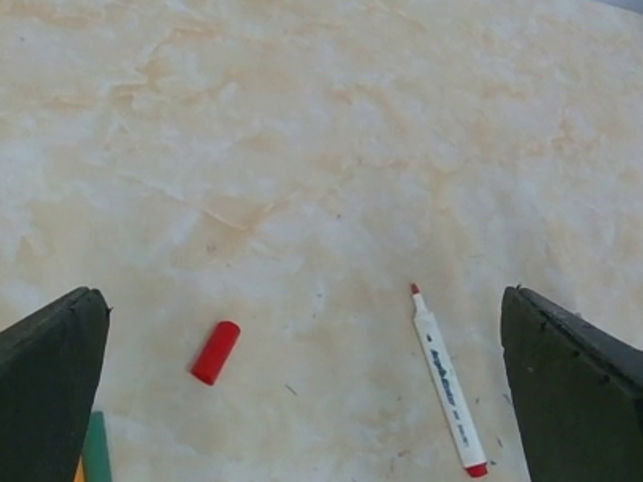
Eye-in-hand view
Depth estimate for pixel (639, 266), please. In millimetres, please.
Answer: 544 mm
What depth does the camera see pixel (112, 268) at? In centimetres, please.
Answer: 32.6 cm
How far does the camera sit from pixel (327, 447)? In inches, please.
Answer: 13.7 in
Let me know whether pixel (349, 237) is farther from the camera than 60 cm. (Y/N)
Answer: N
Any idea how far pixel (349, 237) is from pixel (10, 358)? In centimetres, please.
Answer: 31.3 cm
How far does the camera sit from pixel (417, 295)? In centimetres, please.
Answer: 40.9 cm
